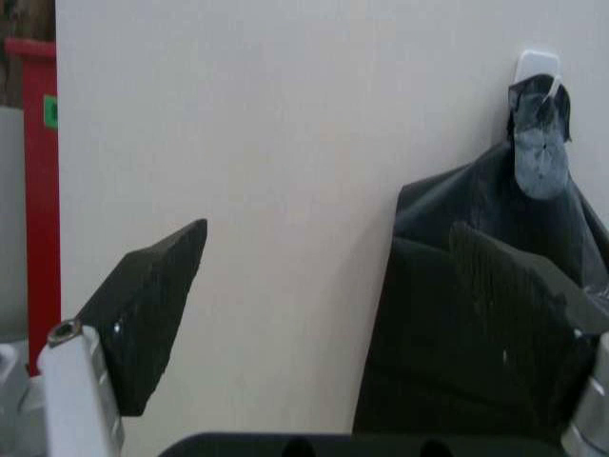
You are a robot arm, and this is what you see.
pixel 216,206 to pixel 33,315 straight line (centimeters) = 43
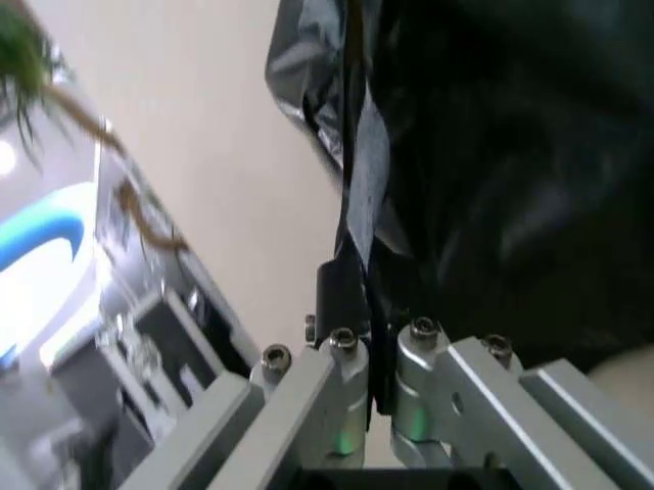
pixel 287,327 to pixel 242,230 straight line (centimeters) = 16
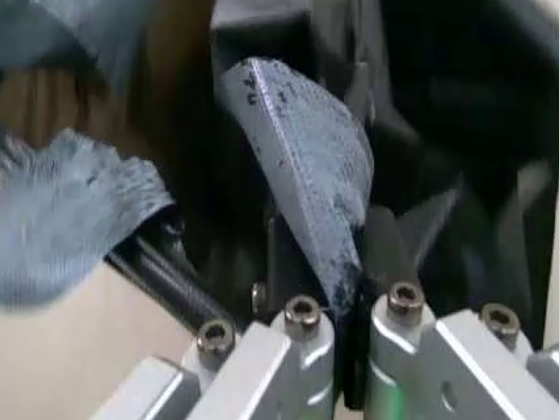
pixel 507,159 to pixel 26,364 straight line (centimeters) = 52
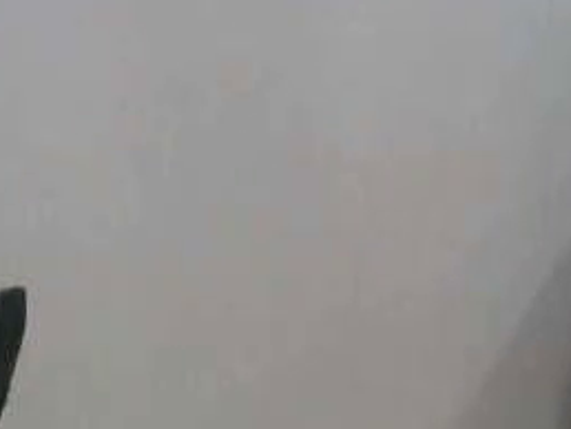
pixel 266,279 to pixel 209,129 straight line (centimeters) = 7
